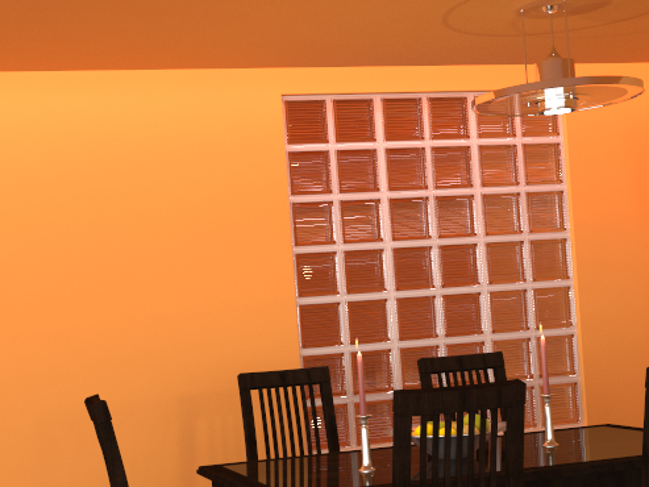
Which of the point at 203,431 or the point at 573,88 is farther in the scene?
the point at 203,431

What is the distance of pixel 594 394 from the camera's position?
4.36 meters

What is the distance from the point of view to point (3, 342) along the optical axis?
366 centimetres

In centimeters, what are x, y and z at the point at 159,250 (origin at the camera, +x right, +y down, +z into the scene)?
(-55, 2, 385)

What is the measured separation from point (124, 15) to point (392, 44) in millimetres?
889

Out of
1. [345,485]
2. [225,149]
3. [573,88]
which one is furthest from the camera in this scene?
[225,149]

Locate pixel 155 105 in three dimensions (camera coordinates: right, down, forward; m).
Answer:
(-0.56, -0.46, 3.89)

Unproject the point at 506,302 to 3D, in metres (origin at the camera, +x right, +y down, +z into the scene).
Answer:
(0.65, 0.21, 4.28)

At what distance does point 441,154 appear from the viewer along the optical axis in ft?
13.9

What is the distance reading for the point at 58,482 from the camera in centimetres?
368

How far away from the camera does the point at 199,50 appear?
3272 mm

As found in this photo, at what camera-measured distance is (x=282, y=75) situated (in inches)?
159

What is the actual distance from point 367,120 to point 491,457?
6.45 feet

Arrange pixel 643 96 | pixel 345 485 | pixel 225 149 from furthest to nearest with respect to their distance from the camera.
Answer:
pixel 643 96, pixel 225 149, pixel 345 485

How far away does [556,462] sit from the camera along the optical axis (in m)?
2.75

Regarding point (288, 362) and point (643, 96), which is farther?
point (643, 96)

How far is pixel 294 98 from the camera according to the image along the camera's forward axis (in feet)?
13.3

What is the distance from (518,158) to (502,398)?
209 centimetres

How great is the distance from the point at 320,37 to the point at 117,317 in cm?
118

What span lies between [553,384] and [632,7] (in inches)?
62.1

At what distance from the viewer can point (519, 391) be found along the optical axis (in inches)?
94.0

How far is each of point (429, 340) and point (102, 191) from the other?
4.15ft
